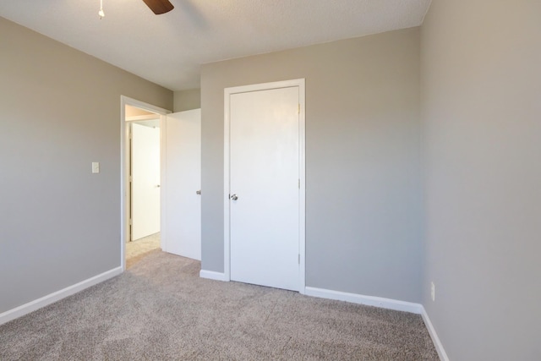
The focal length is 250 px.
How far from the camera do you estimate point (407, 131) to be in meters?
2.12

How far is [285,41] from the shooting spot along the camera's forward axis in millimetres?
2314

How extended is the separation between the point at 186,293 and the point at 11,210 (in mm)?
1599

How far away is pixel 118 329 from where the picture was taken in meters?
1.90

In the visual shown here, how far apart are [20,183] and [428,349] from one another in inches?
131

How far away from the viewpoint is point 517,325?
2.74 feet

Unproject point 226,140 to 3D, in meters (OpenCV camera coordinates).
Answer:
(-0.48, -0.43, 2.71)

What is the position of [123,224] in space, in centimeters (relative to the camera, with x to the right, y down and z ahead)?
(-178, 53, 304)

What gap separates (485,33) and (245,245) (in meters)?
2.42

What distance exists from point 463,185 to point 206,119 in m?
2.39

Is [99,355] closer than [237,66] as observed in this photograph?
Yes

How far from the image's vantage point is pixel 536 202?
76cm

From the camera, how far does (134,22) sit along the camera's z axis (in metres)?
2.03

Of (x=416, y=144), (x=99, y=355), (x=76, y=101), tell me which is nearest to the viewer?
(x=99, y=355)

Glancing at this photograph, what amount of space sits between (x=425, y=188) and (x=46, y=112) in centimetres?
332

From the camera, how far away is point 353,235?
229 cm

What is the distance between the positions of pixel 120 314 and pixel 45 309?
70cm

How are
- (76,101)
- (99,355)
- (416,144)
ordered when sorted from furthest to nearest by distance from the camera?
(76,101) > (416,144) > (99,355)

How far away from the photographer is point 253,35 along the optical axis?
7.32ft

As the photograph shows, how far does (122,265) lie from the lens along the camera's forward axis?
2996 millimetres

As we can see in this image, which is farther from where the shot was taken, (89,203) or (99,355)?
(89,203)

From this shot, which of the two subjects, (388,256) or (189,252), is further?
(189,252)

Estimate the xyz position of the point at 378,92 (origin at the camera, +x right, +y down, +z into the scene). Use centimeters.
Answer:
(94, -77, 219)
